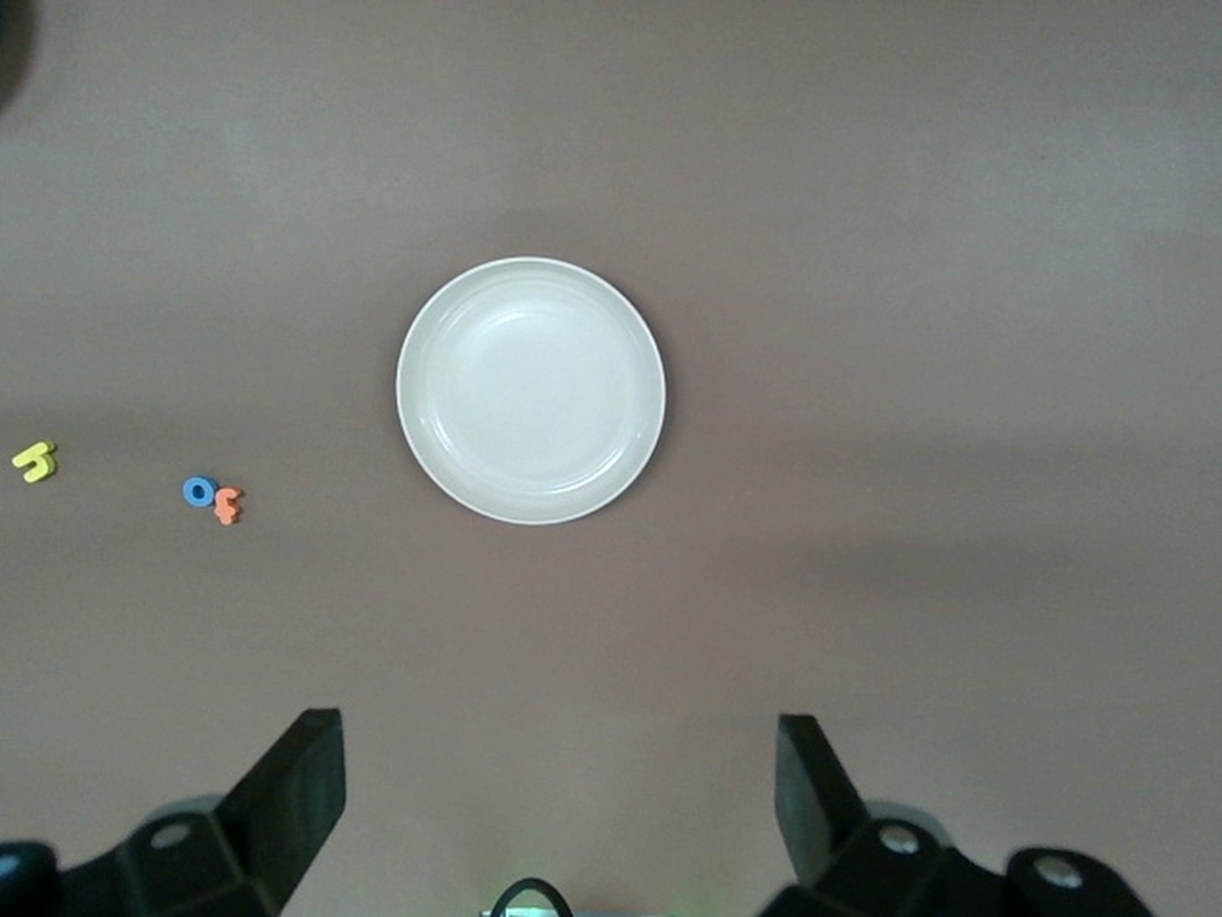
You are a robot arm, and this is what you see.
Confirm or deny: the beige plate is wider than 160 mm.

yes

camera to the beige plate distance pls
Report lengths in mm. Leave out the unit.

565

